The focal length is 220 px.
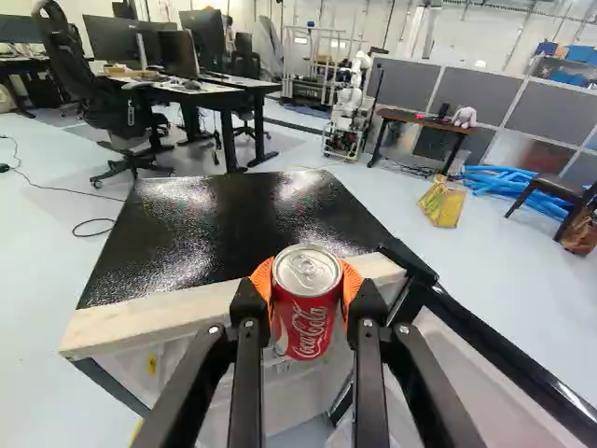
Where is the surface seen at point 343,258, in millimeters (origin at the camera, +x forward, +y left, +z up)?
(361, -60, -39)

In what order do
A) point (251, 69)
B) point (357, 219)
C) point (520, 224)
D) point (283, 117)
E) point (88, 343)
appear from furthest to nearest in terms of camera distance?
point (283, 117) → point (251, 69) → point (520, 224) → point (357, 219) → point (88, 343)

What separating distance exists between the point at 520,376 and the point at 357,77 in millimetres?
2950

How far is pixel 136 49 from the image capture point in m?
2.014

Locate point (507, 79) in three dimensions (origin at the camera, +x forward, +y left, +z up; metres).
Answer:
(2.409, -2.261, 1.731)

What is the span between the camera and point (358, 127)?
9.342 ft

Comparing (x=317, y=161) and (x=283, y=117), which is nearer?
(x=317, y=161)

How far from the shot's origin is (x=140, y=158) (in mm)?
2071

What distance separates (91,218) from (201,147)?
1.673m

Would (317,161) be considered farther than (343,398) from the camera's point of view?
Yes

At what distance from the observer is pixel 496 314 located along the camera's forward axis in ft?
4.222

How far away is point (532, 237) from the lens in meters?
2.014

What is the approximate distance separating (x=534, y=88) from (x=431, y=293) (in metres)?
3.519

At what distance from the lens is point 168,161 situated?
8.014 feet

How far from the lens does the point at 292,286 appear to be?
163 millimetres

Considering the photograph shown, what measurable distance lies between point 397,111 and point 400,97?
228 mm

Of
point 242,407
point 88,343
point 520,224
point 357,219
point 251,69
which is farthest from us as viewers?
point 251,69

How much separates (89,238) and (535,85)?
4338mm

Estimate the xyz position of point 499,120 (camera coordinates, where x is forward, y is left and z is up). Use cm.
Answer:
(261.9, -232.3, 136.2)

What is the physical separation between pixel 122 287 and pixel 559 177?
3270 millimetres

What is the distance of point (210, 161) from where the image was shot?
256.6 cm

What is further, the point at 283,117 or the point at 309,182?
the point at 283,117

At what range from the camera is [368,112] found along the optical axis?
2939mm
